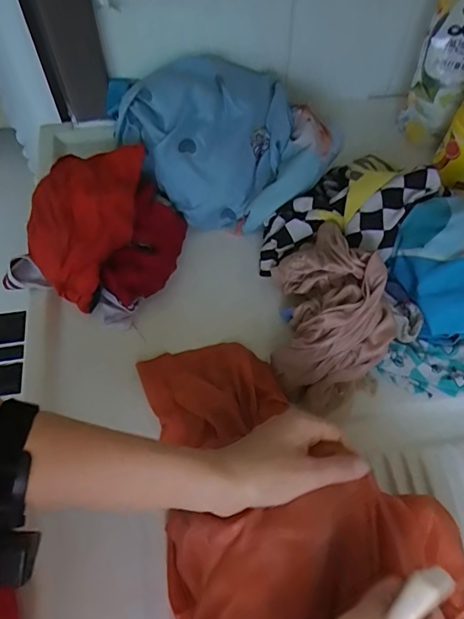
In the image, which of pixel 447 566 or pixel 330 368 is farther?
pixel 330 368

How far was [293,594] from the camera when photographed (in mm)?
305

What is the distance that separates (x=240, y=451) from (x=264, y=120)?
1.262 feet

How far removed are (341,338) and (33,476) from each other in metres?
0.27

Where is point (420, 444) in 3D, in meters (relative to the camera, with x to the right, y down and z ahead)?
(0.180, 0.129, 0.453)

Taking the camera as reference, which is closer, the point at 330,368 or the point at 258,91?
the point at 330,368

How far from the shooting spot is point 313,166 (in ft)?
1.70

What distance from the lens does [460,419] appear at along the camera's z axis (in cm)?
46.1

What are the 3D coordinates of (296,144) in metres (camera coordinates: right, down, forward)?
(0.072, -0.186, 0.538)

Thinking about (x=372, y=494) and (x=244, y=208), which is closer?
(x=372, y=494)

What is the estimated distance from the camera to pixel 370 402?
45.8cm

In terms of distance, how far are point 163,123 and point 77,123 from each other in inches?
9.48

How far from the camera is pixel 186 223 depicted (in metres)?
0.55

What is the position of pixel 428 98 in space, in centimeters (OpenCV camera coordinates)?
(25.1, -27.0, 60.8)

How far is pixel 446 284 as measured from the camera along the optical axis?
1.408 feet

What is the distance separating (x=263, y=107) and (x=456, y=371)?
1.163ft

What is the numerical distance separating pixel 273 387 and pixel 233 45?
41.6cm

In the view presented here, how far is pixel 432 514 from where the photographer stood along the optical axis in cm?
38.4

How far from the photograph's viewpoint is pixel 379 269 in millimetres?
426

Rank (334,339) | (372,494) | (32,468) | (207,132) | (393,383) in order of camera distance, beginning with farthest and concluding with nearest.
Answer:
(207,132) > (393,383) > (334,339) > (372,494) > (32,468)

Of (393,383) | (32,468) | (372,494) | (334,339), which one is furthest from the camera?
(393,383)

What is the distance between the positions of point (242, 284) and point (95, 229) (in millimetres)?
164

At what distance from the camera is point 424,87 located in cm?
60.2
